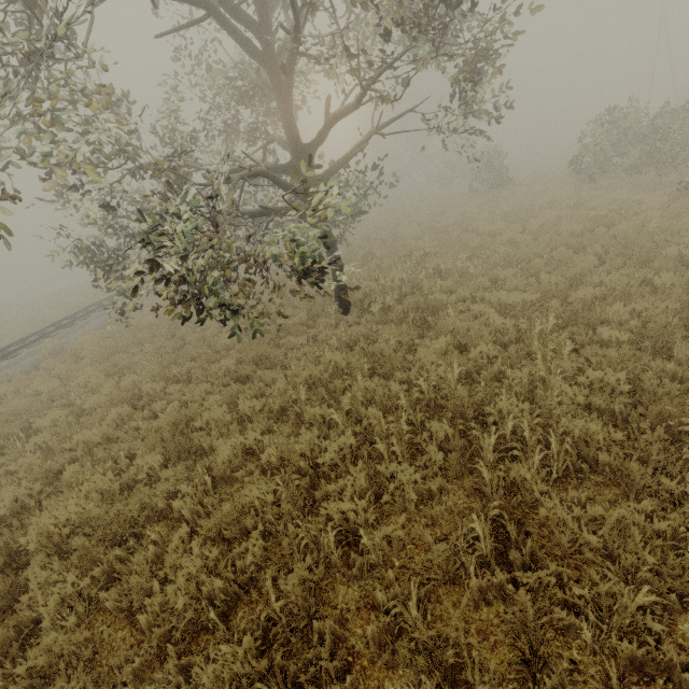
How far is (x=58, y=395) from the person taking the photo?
9.93 m

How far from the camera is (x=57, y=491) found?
6.40m

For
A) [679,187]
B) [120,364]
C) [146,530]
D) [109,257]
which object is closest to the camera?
[146,530]

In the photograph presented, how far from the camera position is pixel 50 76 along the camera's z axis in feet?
12.1

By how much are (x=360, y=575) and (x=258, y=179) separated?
13.6m

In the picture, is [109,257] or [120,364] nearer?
[109,257]

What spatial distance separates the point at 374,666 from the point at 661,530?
277cm

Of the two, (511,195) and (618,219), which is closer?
(618,219)

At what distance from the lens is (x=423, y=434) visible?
4.73 m

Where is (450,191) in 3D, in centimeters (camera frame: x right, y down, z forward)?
(901, -1303, 2927)

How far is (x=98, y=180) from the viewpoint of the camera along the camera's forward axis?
16.1ft

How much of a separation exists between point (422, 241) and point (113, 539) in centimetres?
1514

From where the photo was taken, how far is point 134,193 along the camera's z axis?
30.3 ft

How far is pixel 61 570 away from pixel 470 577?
4.87 metres

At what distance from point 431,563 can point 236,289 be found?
15.0 meters

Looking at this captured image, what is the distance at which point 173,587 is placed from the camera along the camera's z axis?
11.5 ft

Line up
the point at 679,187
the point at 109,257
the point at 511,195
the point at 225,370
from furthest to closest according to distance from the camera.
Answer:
the point at 511,195 → the point at 679,187 → the point at 109,257 → the point at 225,370

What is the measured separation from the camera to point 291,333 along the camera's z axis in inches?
378

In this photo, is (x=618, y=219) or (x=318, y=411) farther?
(x=618, y=219)

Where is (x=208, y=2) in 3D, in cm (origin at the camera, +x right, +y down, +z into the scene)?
(-263, -660, 665)

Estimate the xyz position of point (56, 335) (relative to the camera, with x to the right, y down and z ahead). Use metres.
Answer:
(-13.57, -0.43, 16.23)

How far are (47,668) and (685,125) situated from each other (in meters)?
27.1
